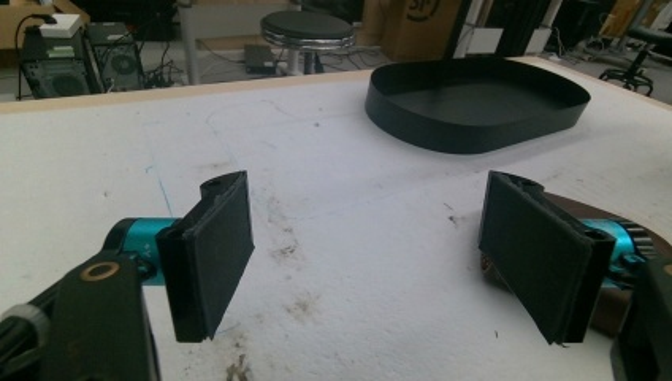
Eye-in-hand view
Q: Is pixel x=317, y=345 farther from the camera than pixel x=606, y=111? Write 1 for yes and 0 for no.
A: 0
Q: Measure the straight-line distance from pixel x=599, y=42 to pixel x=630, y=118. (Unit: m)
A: Approx. 4.057 metres
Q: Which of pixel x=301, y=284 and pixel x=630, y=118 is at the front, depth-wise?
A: Pixel x=301, y=284
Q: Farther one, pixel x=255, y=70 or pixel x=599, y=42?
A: Pixel x=599, y=42
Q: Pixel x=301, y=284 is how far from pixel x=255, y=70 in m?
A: Approx. 2.081 metres
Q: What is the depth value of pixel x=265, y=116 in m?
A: Approx. 0.336 metres
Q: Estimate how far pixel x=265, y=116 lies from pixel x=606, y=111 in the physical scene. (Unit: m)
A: Approx. 0.463 metres
